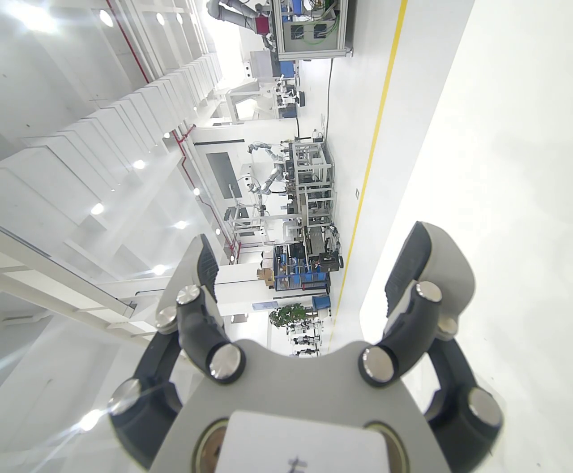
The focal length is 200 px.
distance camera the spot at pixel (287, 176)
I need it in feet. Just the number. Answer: 13.8
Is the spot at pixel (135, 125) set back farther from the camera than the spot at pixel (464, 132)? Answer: Yep
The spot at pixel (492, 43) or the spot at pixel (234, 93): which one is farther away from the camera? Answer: spot at pixel (234, 93)
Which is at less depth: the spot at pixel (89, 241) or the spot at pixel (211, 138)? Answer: spot at pixel (89, 241)
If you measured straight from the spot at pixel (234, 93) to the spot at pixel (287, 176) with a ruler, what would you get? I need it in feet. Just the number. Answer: 13.5
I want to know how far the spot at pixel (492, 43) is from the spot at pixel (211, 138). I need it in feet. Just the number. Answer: 24.2
